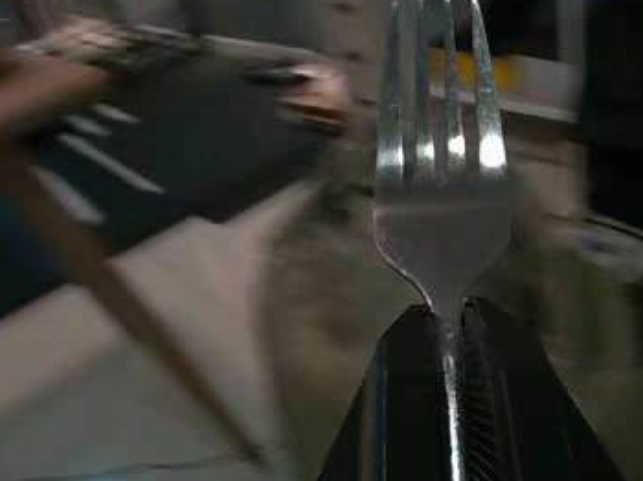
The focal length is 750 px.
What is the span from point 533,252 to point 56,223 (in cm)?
59.8

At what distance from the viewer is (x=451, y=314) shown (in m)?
0.105

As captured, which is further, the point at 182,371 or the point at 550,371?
the point at 182,371

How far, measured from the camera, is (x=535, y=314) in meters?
0.785

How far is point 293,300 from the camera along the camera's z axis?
2.994ft

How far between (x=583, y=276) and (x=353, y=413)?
79.4 centimetres

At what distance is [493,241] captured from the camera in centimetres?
11.8

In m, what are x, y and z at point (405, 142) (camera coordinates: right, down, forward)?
(0.015, -0.017, 0.130)

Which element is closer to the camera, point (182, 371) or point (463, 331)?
point (463, 331)

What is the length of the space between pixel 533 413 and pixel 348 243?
0.809 m

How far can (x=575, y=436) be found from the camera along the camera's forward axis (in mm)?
74

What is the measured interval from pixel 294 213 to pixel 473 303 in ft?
3.008

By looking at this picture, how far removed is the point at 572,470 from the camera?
6.9cm

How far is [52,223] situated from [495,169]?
3.031 feet

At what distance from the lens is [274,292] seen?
94.1 centimetres

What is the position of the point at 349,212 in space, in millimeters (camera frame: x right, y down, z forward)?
(36, -36, 929)

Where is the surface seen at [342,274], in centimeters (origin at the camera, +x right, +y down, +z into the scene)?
(2.5, 3.9, 86.8)

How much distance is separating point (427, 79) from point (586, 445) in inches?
3.39

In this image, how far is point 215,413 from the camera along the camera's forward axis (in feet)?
3.849

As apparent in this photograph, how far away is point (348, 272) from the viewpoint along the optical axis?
2.824ft
